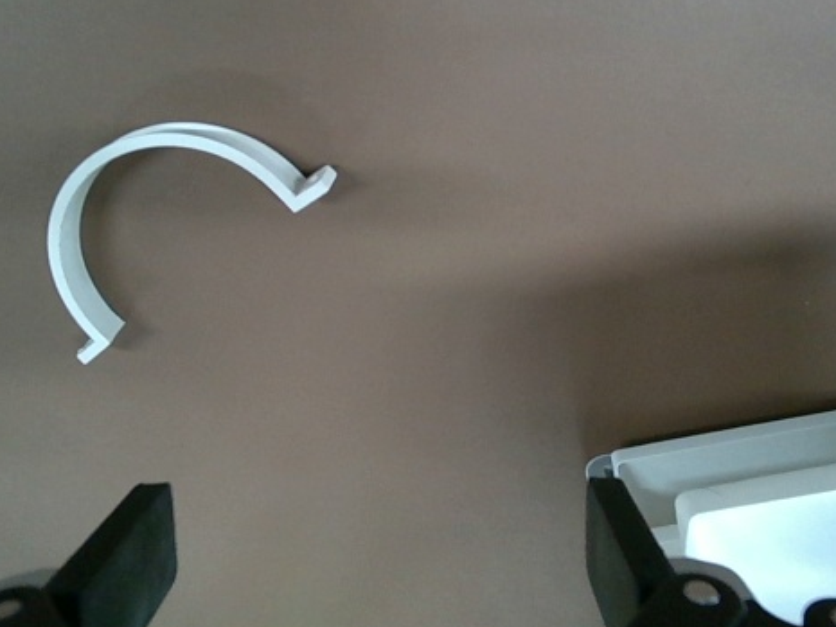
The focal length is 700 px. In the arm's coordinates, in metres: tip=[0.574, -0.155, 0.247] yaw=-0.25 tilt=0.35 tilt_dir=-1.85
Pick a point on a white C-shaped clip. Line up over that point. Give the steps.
White C-shaped clip: pixel (175, 133)
Where the gripper would land: (412, 151)
Gap right in the image ≈ -0.127 m
Gap up in the image ≈ 0.018 m
Image right, in the arm's axes = (cos(yaw), sin(yaw)) = (cos(-0.25), sin(-0.25)) = (0.969, -0.247)
Image up, in the arm's axes = (-sin(yaw), cos(yaw)) = (0.247, 0.969)
Move = gap right · image right + gap up · image up = -0.127 · (0.969, -0.247) + 0.018 · (0.247, 0.969) = (-0.119, 0.049) m
New position = tip + move = (0.574, -0.155) + (-0.119, 0.049) = (0.455, -0.106) m
Length of the move = √((-0.119)² + 0.049²) = 0.129 m
Lined up before moving (within 0.02 m)? 0.129 ≥ 0.02, so no
